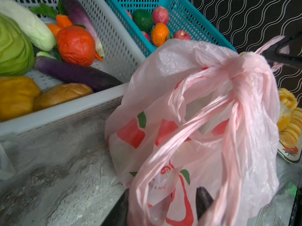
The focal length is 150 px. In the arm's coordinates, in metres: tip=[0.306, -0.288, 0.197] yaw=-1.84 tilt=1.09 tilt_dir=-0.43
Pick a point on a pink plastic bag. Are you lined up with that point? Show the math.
Pink plastic bag: pixel (187, 126)
Where the gripper would land if lowered vertically: (131, 212)
Error right in the image ≈ 0.008 m
Error up in the image ≈ 0.036 m
Image right, in the arm's axes = (cos(yaw), sin(yaw)) = (cos(-1.84), sin(-1.84)) = (-0.266, -0.964)
Image up, in the arm's axes = (-sin(yaw), cos(yaw)) = (0.964, -0.266)
Move = error right × image right + error up × image up = 0.008 × (-0.266, -0.964) + 0.036 × (0.964, -0.266) = (0.033, -0.017) m
Goal = tip + move = (0.306, -0.288) + (0.033, -0.017) = (0.339, -0.305) m
Length of the move = √(0.033² + (-0.017)²) = 0.037 m
Lined up (within 0.02 m)? 0.037 ≥ 0.02, so no
